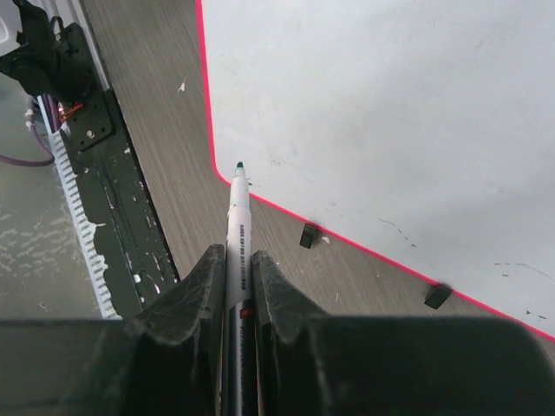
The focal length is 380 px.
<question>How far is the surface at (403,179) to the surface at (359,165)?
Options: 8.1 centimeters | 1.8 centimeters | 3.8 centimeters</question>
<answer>3.8 centimeters</answer>
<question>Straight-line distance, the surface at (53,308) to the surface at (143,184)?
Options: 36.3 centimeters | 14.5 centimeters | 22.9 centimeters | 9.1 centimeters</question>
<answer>22.9 centimeters</answer>
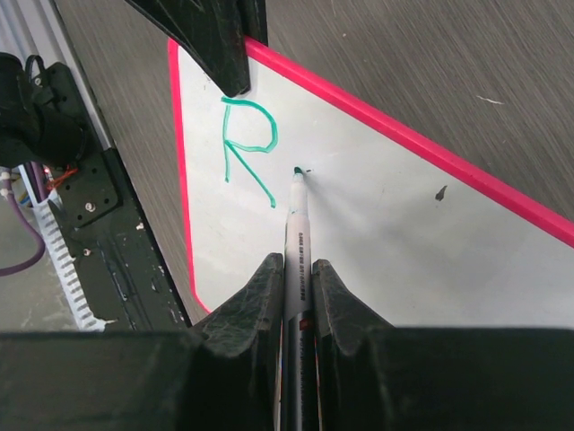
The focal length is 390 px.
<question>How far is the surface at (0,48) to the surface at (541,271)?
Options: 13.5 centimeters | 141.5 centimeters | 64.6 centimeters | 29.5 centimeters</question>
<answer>64.6 centimeters</answer>
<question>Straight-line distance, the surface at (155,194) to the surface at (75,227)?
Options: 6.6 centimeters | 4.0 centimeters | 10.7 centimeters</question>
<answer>10.7 centimeters</answer>
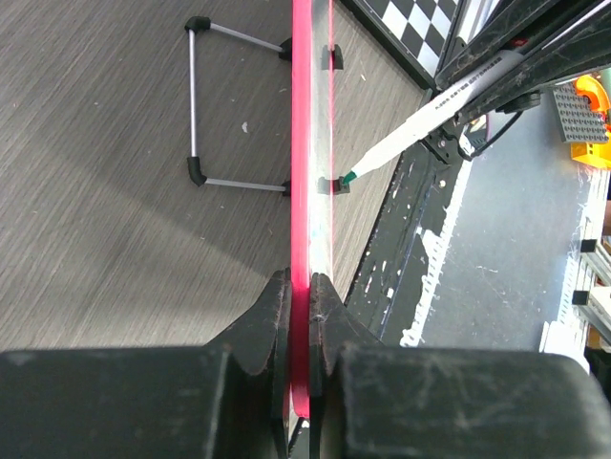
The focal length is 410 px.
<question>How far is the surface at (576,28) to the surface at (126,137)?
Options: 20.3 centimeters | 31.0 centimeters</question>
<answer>31.0 centimeters</answer>
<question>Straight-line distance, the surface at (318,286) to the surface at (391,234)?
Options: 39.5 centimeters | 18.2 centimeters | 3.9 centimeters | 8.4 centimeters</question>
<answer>39.5 centimeters</answer>
